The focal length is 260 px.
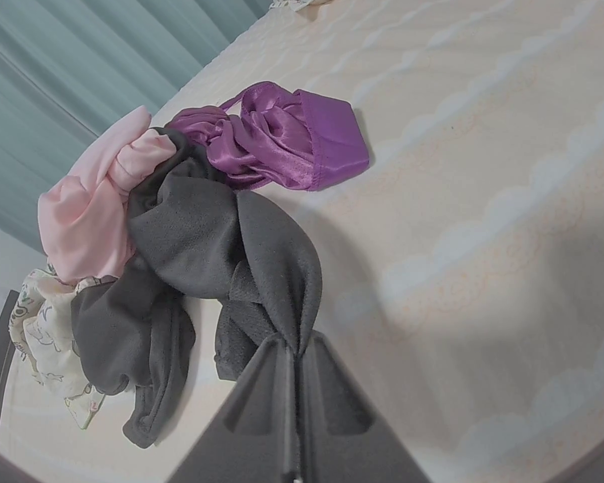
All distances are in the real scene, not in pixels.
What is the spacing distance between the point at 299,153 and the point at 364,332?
12.3 centimetres

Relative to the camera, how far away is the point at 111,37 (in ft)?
2.93

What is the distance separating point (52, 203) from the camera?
0.12 meters

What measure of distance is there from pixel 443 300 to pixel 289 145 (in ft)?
0.46

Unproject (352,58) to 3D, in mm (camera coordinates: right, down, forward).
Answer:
(57, -192, 233)

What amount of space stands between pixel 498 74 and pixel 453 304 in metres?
0.15

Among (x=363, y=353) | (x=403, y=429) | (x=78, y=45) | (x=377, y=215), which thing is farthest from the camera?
(x=78, y=45)

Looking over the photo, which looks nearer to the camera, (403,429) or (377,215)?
(403,429)

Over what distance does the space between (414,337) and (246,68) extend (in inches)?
21.14

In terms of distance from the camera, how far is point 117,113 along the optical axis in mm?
1228

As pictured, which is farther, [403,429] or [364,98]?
[364,98]

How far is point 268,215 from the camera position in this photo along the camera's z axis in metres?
0.13

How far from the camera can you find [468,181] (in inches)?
4.68

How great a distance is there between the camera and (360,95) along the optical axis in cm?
19.6

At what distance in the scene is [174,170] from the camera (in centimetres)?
18.0

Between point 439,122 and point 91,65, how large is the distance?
5.708ft

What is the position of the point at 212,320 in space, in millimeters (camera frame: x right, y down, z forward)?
(-63, 58, 179)

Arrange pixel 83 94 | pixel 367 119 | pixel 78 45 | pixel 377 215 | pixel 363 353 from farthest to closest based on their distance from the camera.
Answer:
pixel 83 94
pixel 78 45
pixel 367 119
pixel 377 215
pixel 363 353

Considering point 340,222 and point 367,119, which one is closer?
point 340,222

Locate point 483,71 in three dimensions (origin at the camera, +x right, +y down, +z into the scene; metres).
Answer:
(0.130, -0.112, 0.135)

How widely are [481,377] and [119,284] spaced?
203 mm

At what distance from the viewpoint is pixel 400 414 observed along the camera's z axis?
0.309 ft

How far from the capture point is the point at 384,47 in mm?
210
